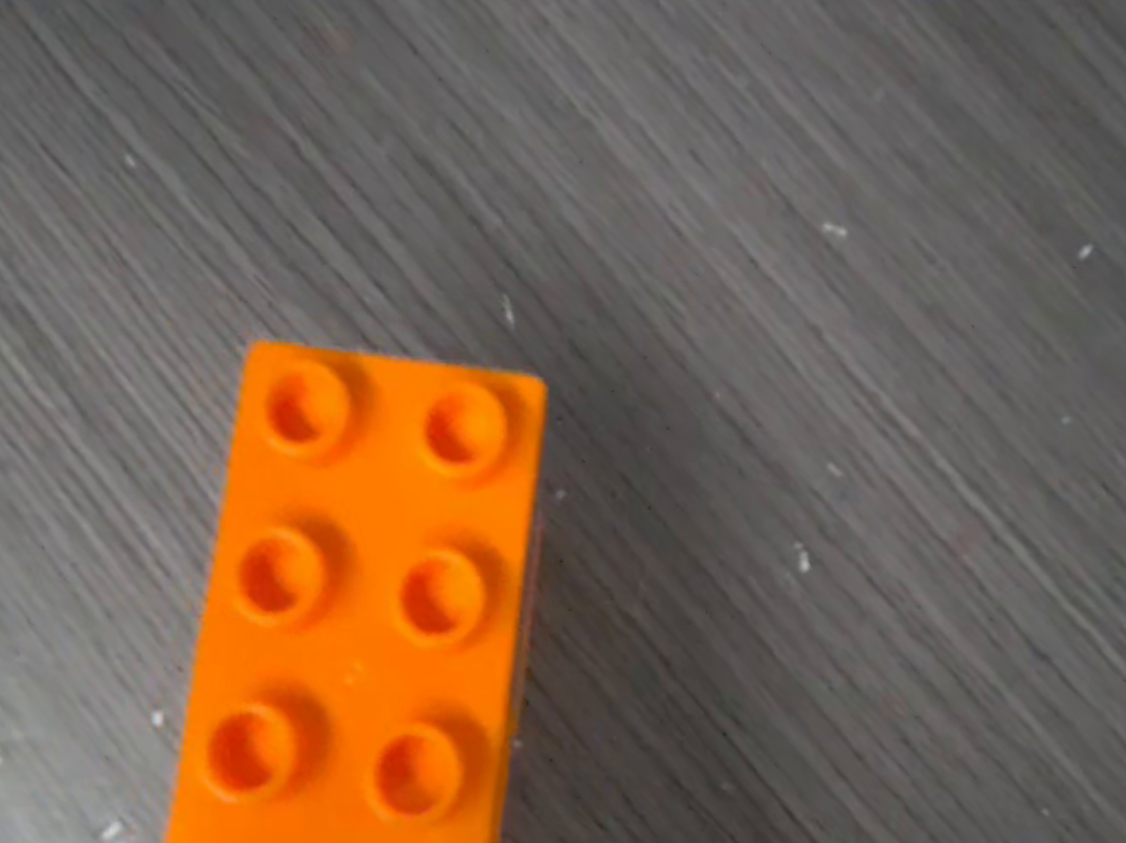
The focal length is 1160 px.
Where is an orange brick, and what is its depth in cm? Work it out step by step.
Position in the image: (350, 702)
Opposite edges: (194, 675), (513, 719)
Size in pixels = sqrt((513 - 194)^2 + (719 - 675)^2) = 322 px
True size: about 3.1 cm
Distance = focal length * true size / size in pixels = 1160 * 3.1 / 322 = 11.2 cm
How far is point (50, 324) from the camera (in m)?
0.19
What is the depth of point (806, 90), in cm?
19.5
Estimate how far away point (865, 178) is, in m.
0.19
